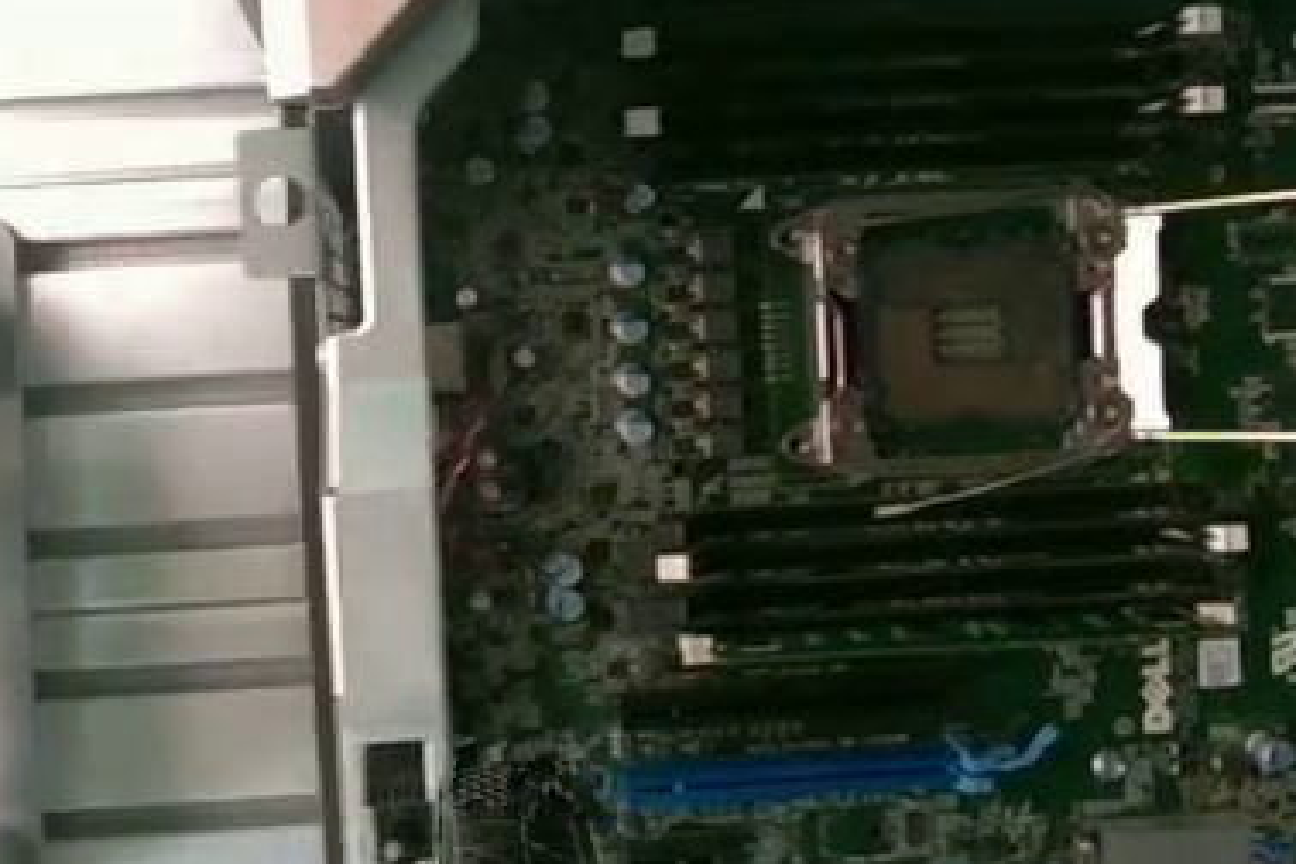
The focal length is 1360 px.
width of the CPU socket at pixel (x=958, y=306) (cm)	8
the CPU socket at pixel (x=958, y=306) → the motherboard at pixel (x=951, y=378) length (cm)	2
